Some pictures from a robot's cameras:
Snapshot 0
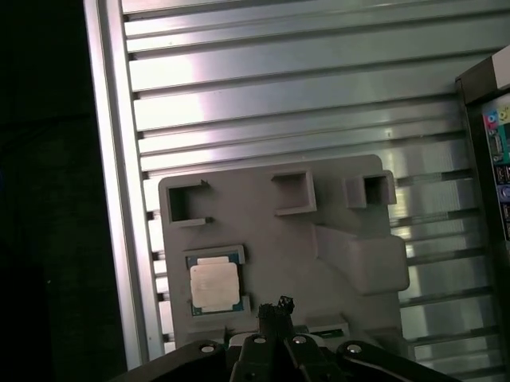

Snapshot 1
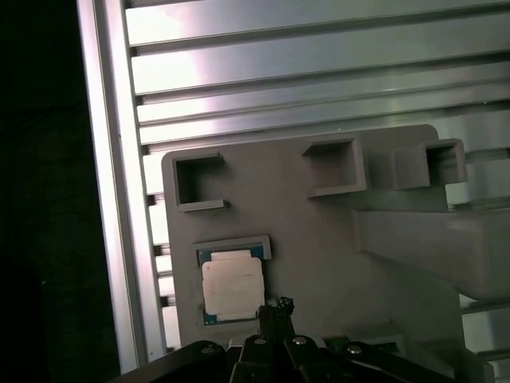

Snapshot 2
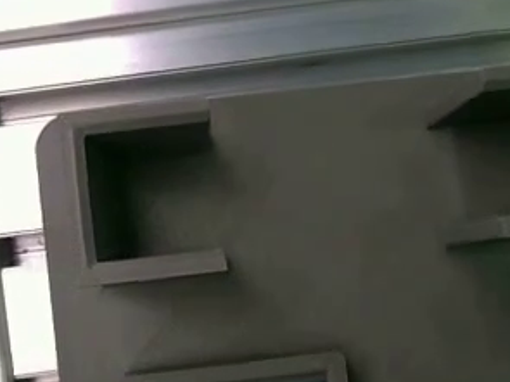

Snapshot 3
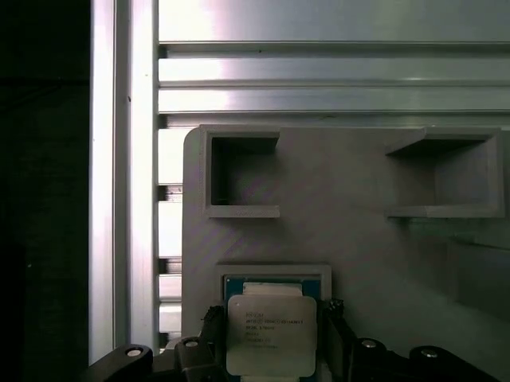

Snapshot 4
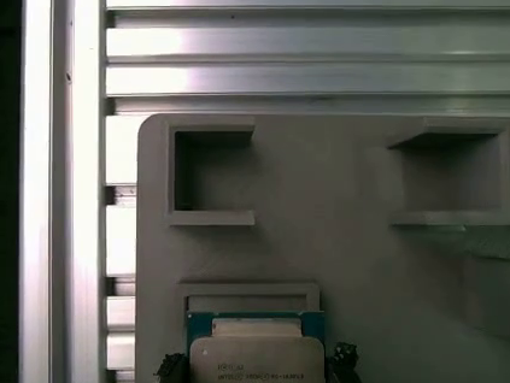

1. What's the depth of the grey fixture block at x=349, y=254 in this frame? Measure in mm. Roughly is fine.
around 208 mm
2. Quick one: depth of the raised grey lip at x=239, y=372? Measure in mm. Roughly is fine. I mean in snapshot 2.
around 173 mm
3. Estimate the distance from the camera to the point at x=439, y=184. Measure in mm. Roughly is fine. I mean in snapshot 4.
around 211 mm
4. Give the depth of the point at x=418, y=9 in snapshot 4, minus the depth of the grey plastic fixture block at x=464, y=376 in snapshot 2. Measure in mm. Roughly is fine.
35 mm
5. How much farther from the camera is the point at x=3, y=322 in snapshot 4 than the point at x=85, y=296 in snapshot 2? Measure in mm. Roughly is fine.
804 mm
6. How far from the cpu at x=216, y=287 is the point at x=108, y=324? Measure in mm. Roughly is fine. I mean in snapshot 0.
around 1032 mm
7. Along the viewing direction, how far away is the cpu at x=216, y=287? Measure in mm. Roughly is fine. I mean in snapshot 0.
around 285 mm
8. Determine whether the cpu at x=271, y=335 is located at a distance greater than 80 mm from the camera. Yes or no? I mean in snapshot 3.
yes
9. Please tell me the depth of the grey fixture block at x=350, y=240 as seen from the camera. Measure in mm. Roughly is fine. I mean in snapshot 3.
around 167 mm
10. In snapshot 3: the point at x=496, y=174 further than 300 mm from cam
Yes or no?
no
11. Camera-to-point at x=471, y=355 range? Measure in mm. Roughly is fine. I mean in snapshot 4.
around 210 mm
